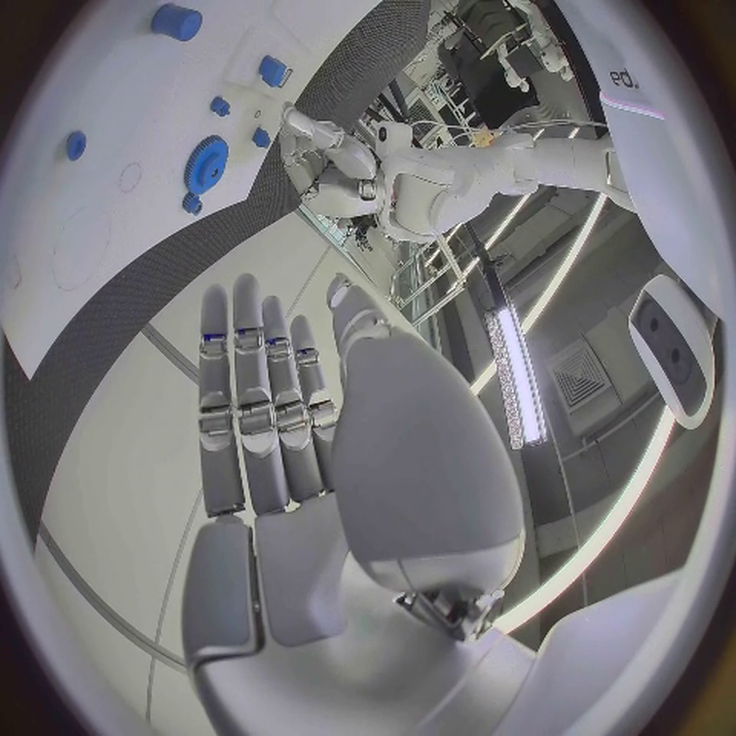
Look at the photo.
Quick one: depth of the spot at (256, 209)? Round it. 39 centimetres.
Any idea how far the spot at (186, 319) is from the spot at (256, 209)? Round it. 98 centimetres.
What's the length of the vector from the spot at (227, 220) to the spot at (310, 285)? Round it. 101 centimetres.
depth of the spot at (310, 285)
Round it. 129 centimetres.
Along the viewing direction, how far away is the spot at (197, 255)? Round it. 28 centimetres.
